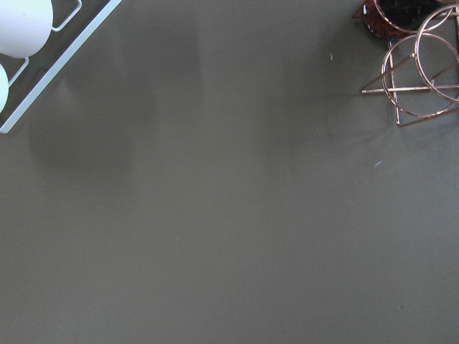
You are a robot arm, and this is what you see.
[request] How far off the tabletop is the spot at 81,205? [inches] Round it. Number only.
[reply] 0
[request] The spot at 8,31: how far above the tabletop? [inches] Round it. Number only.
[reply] 4
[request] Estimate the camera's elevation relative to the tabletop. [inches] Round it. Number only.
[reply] 15
